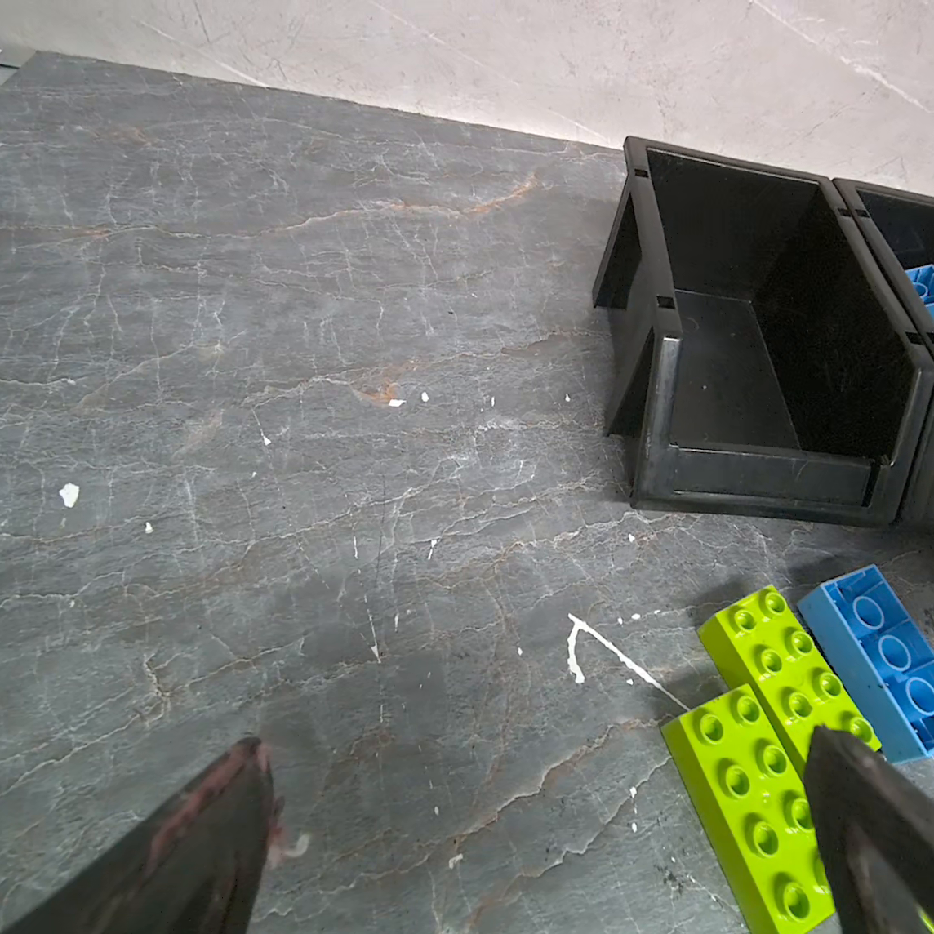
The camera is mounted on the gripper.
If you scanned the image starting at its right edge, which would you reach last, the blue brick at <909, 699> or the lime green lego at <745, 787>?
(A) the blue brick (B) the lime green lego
(B)
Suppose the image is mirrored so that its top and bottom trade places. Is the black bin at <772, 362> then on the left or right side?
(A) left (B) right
(B)
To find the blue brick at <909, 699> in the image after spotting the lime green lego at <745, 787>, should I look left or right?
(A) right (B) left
(A)
